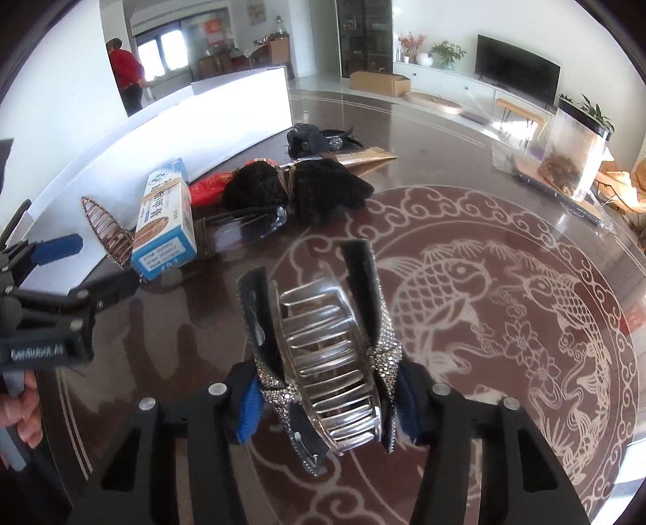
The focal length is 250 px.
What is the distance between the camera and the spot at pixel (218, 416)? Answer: 2.5 inches
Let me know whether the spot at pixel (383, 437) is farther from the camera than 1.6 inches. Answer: Yes
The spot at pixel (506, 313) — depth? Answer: 5.3 inches
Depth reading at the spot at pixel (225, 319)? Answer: 5.9 inches
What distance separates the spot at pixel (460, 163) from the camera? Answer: 9.7 inches
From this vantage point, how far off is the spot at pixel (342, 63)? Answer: 95.3 inches
